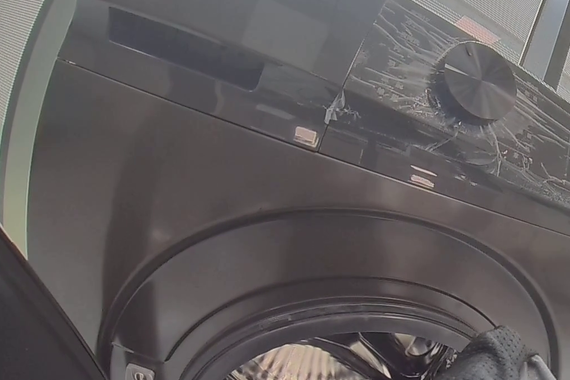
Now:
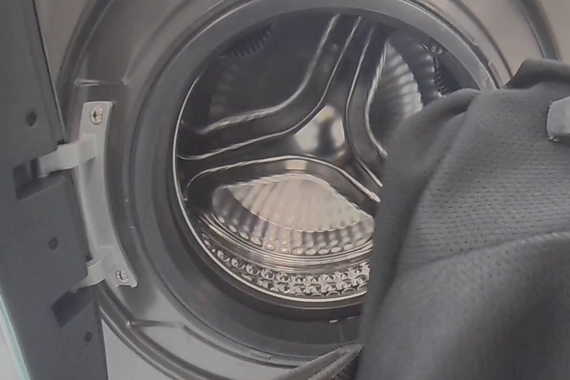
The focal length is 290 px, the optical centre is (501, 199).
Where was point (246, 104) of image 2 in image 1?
hidden
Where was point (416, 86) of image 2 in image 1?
hidden
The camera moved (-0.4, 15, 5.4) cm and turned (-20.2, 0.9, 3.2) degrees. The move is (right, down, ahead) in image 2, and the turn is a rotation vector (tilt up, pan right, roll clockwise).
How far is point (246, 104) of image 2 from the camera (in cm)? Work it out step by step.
Match in image 1: hidden, so can't triangulate
Estimated depth ≈ 32.3 cm
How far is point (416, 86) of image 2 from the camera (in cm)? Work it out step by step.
Match in image 1: hidden, so can't triangulate
Estimated depth ≈ 48.3 cm
